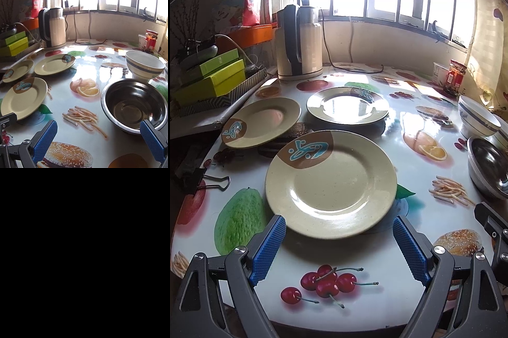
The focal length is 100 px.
Input: Which of the surface at 109,67 and the surface at 91,133 is at the greater distance from the camera?
Output: the surface at 109,67
Input: How far off is the shiny round steel bowl at 135,106 from whoever took this picture?
Output: 182 millimeters
Input: In this picture, how far from the camera is the surface at 135,69?
Output: 203 millimeters
Input: Could you figure out which of the surface at 125,132 and the surface at 85,157 is farther away?
Output: the surface at 125,132
Input: How distant is the shiny round steel bowl at 135,106 from the surface at 85,157?
Output: 140 millimeters
Input: What is the distance between the camera and the surface at 142,41?
Output: 446 millimeters
Input: distance from the surface at 34,119 to the surface at 142,41?
Output: 594 millimeters
